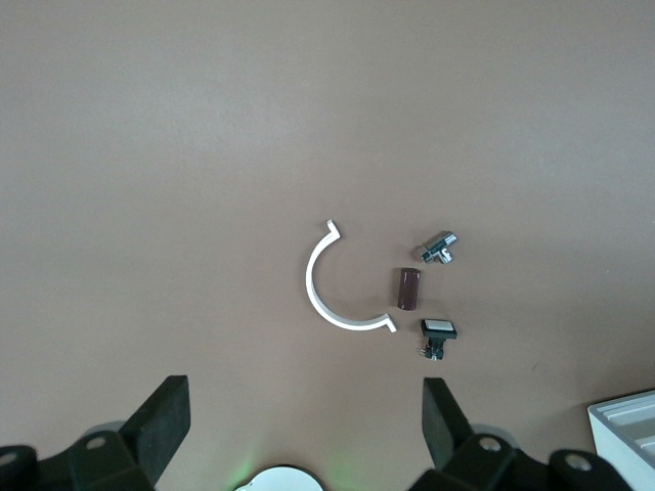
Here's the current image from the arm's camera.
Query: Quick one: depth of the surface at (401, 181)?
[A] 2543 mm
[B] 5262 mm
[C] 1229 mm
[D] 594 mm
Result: D
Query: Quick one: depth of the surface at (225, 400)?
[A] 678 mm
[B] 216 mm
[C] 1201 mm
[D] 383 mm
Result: A
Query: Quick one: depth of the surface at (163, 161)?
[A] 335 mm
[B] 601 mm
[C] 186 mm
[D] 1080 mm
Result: B
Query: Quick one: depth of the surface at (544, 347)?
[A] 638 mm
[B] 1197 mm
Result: A
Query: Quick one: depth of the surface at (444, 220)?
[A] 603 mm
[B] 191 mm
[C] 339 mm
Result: A
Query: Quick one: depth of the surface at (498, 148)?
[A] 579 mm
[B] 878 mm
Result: A
